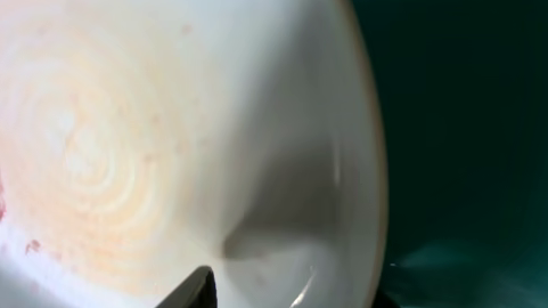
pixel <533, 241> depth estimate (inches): 3.2
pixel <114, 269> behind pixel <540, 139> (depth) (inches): 2.2
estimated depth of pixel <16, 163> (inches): 5.1
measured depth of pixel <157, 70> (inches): 4.0
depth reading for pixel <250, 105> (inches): 3.9
